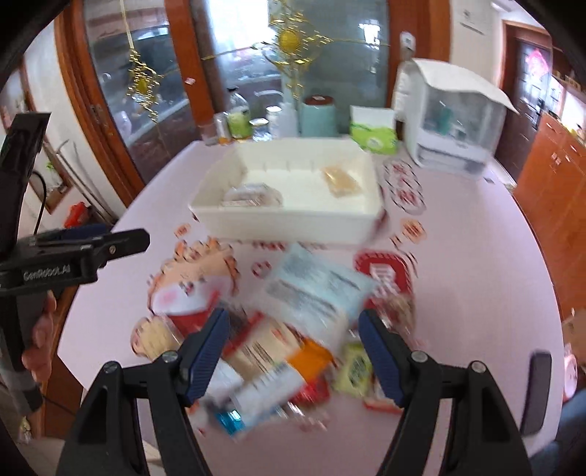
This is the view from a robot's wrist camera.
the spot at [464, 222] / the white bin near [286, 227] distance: 38.5 cm.
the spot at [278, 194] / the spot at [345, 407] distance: 40.3 cm.
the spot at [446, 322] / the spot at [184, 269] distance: 44.9 cm.
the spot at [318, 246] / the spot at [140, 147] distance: 115.7 cm.
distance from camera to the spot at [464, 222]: 37.9 cm.
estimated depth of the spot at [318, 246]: 37.6 cm.
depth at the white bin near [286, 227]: 34.9 cm.
